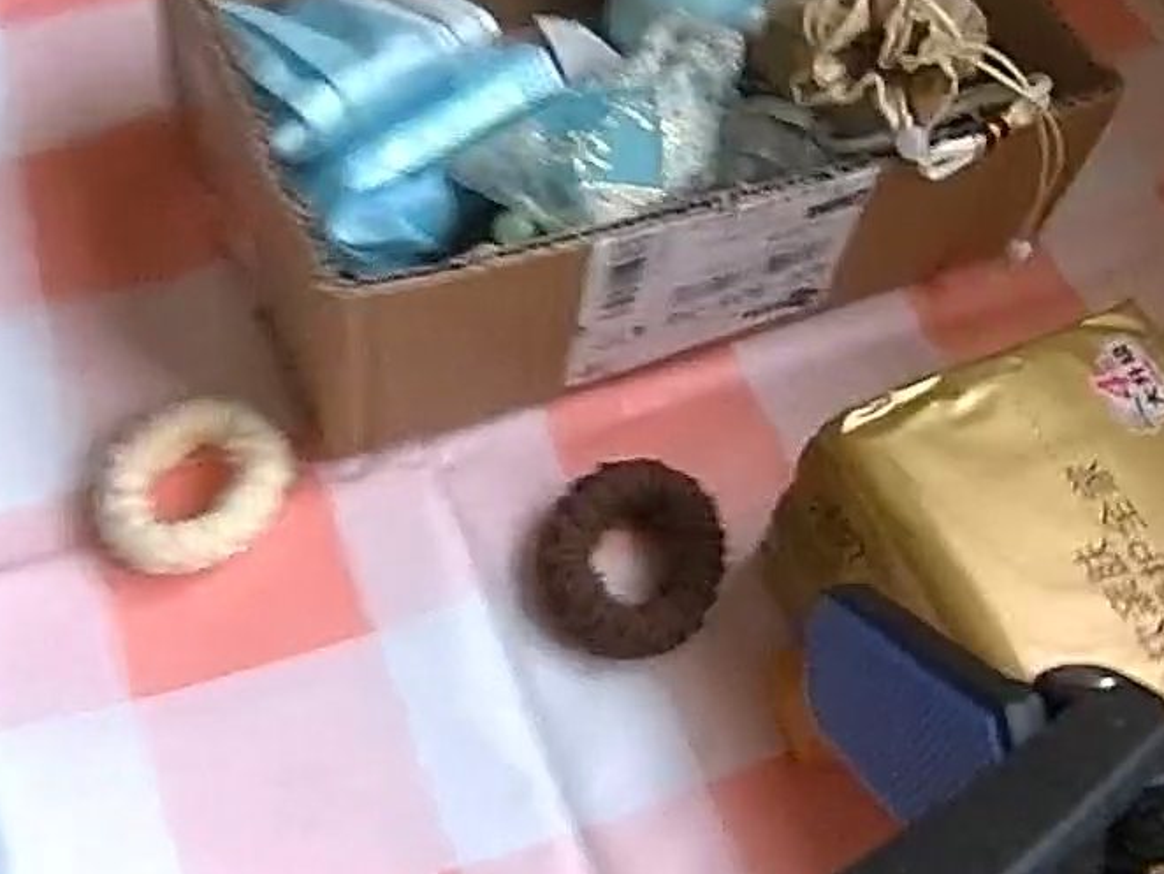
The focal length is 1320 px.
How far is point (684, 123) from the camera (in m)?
0.306
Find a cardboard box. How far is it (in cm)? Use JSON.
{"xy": [424, 352], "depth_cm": 27.5}
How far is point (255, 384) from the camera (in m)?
0.322
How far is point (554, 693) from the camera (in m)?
0.273
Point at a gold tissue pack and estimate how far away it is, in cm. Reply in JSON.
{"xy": [1059, 503], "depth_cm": 23.4}
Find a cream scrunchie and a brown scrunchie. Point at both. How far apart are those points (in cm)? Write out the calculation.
Cream scrunchie: at (210, 424), depth ≈ 30.0 cm
Brown scrunchie: at (658, 503), depth ≈ 29.0 cm
Gap across the image ≈ 10.4 cm
Depth gap = 30.0 - 29.0 = 1.0 cm
Total distance = sqrt(gap across the image^2 + depth gap^2) = sqrt(10.4^2 + 1.0^2) = 10.4 cm
